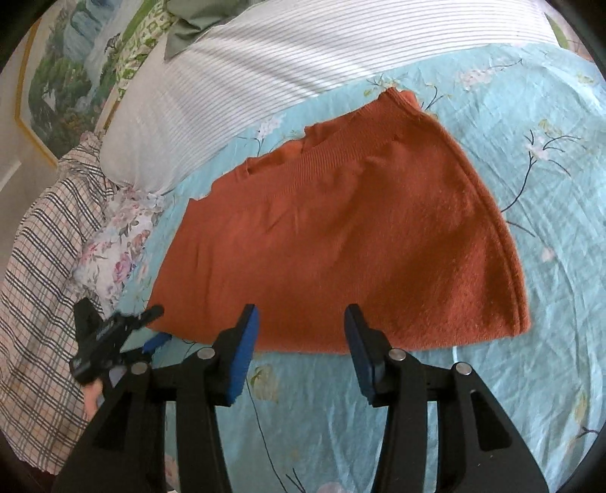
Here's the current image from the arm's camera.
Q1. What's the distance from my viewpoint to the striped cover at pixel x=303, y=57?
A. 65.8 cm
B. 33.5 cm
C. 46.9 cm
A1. B

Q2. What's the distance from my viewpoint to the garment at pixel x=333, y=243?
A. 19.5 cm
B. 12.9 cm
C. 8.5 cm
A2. A

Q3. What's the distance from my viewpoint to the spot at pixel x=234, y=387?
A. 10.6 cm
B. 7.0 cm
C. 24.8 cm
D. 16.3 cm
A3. B

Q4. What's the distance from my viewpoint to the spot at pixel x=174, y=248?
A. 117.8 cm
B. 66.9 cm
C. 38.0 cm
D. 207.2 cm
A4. C

